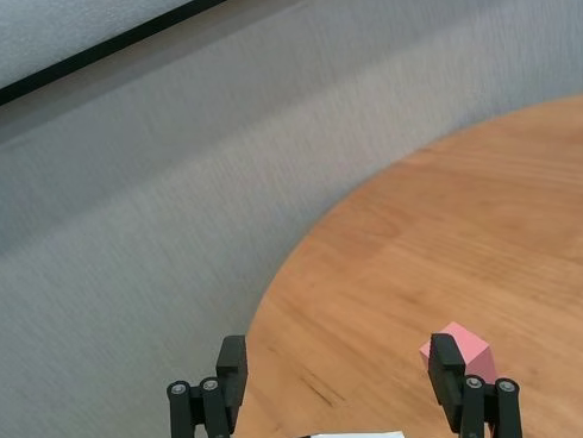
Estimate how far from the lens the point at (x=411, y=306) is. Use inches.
14.0 inches

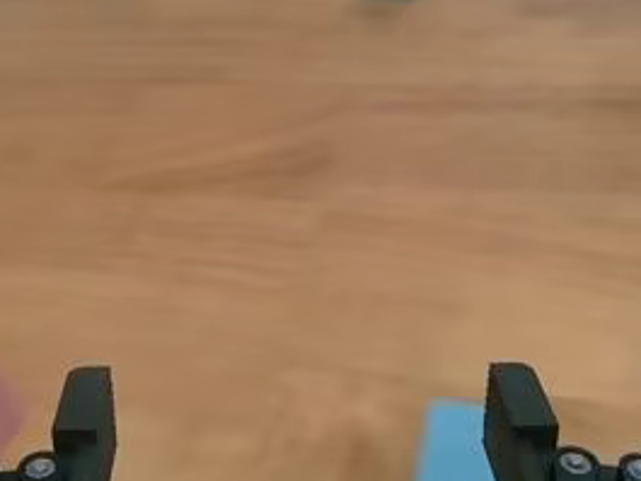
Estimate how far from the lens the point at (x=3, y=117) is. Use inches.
18.2 inches

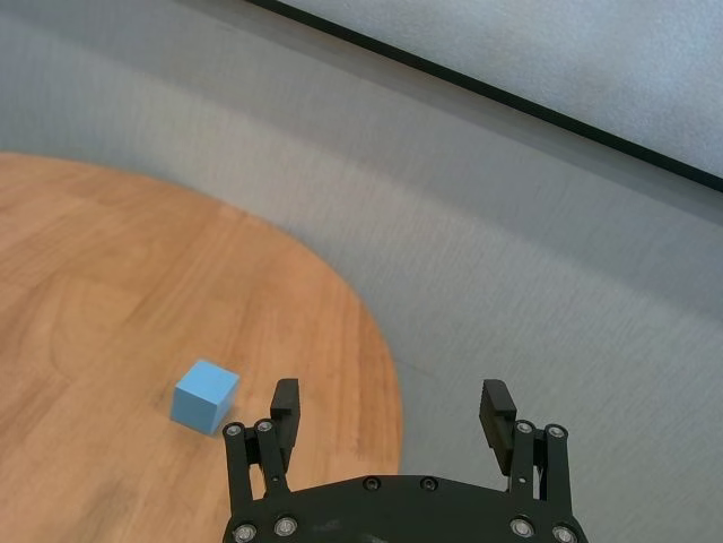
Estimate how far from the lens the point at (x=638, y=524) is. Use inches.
24.7 inches

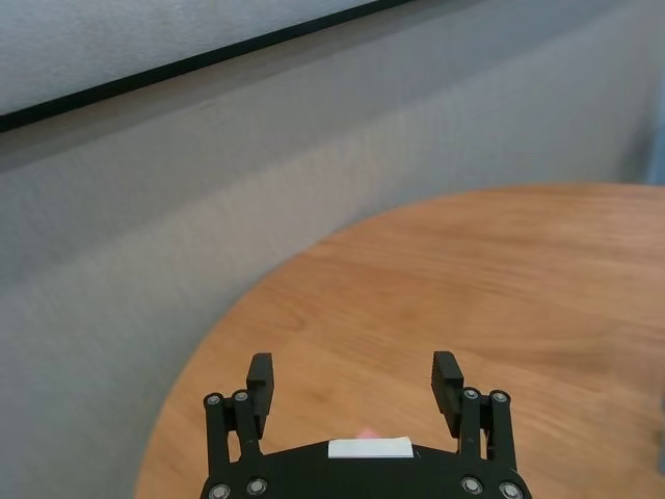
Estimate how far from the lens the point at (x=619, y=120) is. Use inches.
37.4 inches

